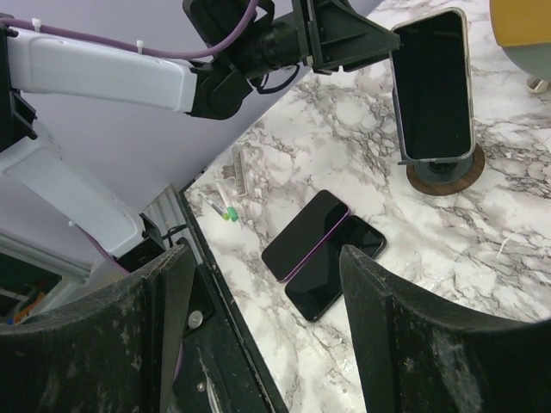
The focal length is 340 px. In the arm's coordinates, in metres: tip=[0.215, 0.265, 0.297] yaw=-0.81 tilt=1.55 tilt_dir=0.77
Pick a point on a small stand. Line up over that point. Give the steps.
Small stand: pixel (436, 180)
Going straight down, the gripper lands at: (416, 378)
Error right in the picture ≈ 0.086 m
Error up in the picture ≈ 0.216 m
Picture right, in the arm's axes = (cos(yaw), sin(yaw)) = (cos(-0.81), sin(-0.81)) = (0.689, -0.724)
Picture up, in the arm's axes = (-sin(yaw), cos(yaw)) = (0.724, 0.689)
Move = error right * picture right + error up * picture up = 0.086 * (0.689, -0.724) + 0.216 * (0.724, 0.689) = (0.216, 0.087) m
Target = tip + move = (0.215, 0.265) + (0.216, 0.087) = (0.431, 0.352) m
Length of the move = sqrt(0.216^2 + 0.087^2) = 0.233 m
Lined up already (within 0.02 m)? 0.233 >= 0.02, so no
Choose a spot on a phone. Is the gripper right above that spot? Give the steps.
Phone: pixel (325, 211)
Going straight down, the gripper lands at: (416, 378)
Error right in the picture ≈ -0.067 m
Error up in the picture ≈ 0.231 m
Picture right, in the arm's axes = (cos(yaw), sin(yaw)) = (cos(-0.81), sin(-0.81)) = (0.689, -0.724)
Picture up, in the arm's axes = (-sin(yaw), cos(yaw)) = (0.724, 0.689)
Move = error right * picture right + error up * picture up = -0.067 * (0.689, -0.724) + 0.231 * (0.724, 0.689) = (0.121, 0.208) m
Target = tip + move = (0.215, 0.265) + (0.121, 0.208) = (0.336, 0.473) m
Length of the move = sqrt(0.121^2 + 0.208^2) = 0.241 m
Lined up (within 0.02 m)? 0.241 >= 0.02, so no
